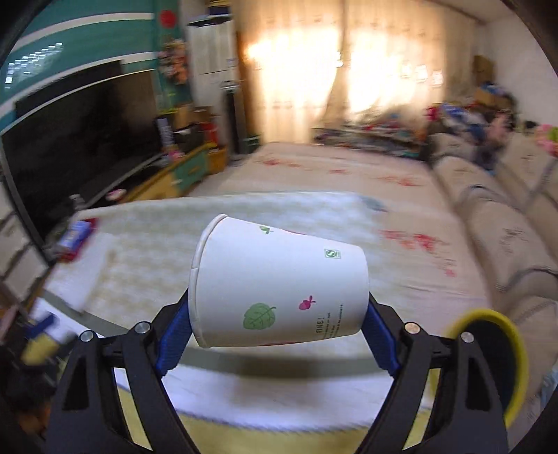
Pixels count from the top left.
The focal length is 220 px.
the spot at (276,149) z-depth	2.159 m.
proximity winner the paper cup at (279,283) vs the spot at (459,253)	The paper cup at (279,283).
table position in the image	(286,217)
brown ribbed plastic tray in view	No.
